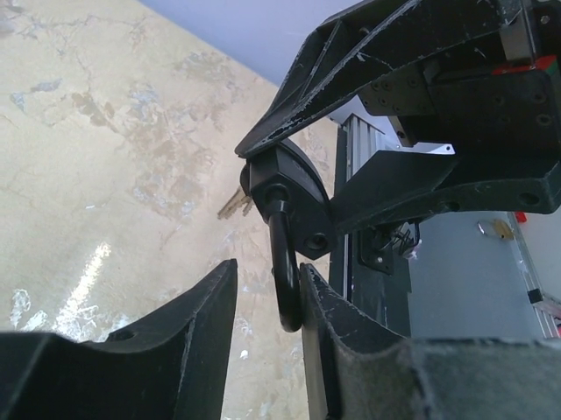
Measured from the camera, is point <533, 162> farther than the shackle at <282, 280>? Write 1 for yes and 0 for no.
1
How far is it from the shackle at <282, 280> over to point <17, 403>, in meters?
0.089 meters
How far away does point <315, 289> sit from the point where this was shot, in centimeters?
10.8 centimeters
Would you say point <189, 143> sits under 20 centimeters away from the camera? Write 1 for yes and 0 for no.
0
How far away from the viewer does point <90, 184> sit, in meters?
0.389 meters
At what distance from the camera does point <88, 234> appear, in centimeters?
36.0 centimeters
